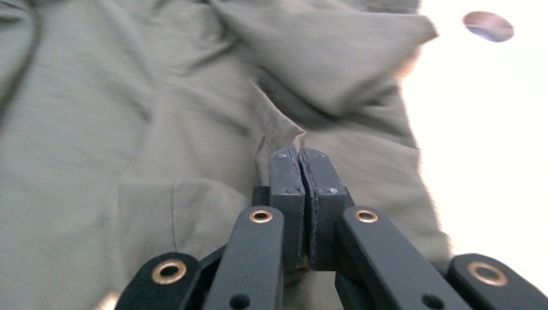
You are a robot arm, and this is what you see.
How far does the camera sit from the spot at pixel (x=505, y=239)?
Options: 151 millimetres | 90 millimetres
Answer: 151 millimetres
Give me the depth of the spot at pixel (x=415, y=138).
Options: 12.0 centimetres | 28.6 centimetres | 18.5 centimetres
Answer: 18.5 centimetres
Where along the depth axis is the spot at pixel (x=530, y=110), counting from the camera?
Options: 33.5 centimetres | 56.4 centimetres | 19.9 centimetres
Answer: 19.9 centimetres
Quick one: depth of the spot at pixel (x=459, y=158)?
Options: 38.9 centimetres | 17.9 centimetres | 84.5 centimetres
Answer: 17.9 centimetres
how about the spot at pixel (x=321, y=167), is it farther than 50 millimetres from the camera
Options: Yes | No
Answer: Yes
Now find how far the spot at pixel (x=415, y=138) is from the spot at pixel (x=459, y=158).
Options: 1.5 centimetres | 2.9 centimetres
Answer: 2.9 centimetres
